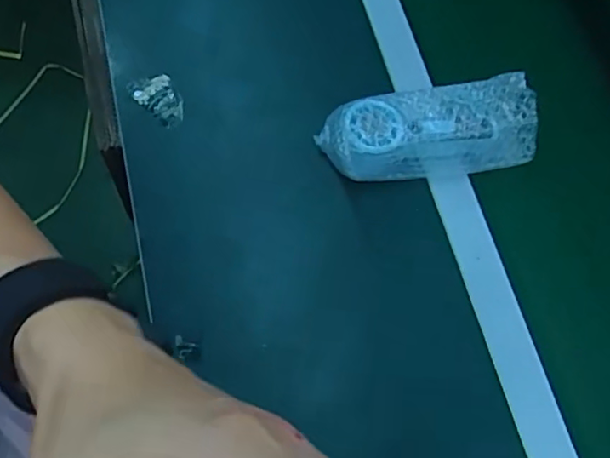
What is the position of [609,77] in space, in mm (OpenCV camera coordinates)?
(555, -277, 1074)

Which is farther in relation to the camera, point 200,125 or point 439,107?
point 200,125

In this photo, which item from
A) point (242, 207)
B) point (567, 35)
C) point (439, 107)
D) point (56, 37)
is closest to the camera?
point (439, 107)

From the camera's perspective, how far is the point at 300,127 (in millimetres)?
631

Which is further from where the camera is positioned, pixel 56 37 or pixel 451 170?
pixel 56 37

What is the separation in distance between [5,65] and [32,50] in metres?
0.13

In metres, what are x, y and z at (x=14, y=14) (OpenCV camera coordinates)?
(-0.732, -0.540, 1.482)

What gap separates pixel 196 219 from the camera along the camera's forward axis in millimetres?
615

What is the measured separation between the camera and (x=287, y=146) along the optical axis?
63.0 centimetres

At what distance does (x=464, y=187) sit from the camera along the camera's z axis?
585 mm

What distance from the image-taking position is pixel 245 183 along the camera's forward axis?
62.5 cm

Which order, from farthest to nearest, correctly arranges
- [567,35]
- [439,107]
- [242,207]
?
[567,35]
[242,207]
[439,107]

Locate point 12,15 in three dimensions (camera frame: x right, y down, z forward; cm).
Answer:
(-73.8, -53.8, 148.6)

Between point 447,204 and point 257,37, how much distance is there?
0.41 meters

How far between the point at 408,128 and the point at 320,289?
17.6 cm

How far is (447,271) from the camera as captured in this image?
1.819 ft

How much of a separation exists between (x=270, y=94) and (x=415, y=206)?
212 mm

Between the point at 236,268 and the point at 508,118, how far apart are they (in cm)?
30.2

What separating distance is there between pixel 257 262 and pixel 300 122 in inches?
6.29

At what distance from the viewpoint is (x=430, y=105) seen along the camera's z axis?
0.56 m

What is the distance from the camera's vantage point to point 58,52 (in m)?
1.53

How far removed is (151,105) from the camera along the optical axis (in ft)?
2.15
